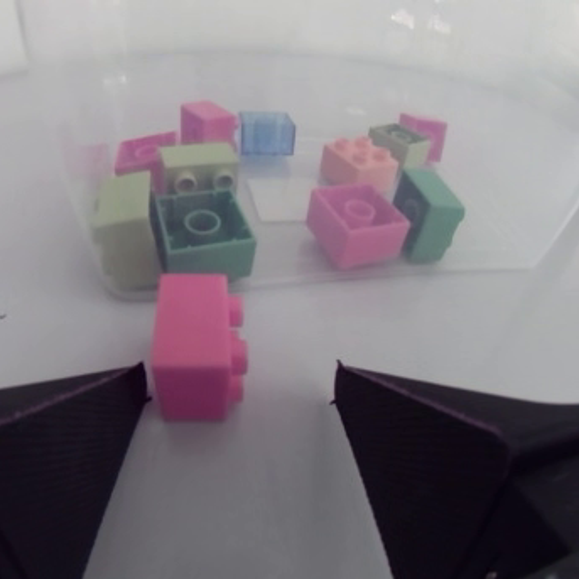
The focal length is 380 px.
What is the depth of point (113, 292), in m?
0.144
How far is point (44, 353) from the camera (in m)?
0.123
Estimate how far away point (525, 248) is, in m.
0.160
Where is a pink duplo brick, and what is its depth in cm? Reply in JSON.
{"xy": [193, 345], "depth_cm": 9.1}
